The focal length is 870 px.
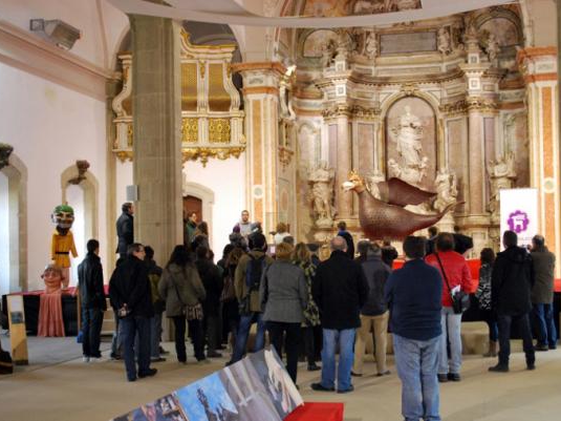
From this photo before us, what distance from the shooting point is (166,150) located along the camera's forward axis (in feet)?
41.5

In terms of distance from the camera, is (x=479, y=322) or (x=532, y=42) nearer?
(x=479, y=322)

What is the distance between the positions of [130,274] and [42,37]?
9.18 meters

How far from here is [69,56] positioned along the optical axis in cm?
1804

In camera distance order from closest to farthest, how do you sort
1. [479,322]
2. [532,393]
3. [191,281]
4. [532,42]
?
[532,393] < [191,281] < [479,322] < [532,42]

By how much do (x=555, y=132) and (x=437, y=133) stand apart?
3.89m

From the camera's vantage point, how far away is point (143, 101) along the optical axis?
41.9ft

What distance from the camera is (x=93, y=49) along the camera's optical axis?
1956cm

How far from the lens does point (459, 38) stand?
2246 cm

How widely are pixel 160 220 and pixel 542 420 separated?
22.8 ft

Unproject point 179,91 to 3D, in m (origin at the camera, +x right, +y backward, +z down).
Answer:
(-1.52, -13.09, -1.79)

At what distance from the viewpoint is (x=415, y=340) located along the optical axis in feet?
21.4

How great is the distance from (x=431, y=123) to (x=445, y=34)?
7.63 feet

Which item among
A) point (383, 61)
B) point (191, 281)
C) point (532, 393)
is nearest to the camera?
point (532, 393)

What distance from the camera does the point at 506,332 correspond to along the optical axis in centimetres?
929

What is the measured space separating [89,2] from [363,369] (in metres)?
12.8

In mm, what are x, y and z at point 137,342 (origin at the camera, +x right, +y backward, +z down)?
(-1522, -9250, 1410)

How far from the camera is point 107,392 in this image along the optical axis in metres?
8.49

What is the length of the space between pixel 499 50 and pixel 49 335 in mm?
13723

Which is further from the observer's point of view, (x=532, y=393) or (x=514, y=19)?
(x=514, y=19)

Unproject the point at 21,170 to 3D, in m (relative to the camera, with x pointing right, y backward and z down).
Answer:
(-4.86, -16.26, -0.75)

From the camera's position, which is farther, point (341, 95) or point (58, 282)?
point (341, 95)

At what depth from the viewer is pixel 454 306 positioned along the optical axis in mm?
8627
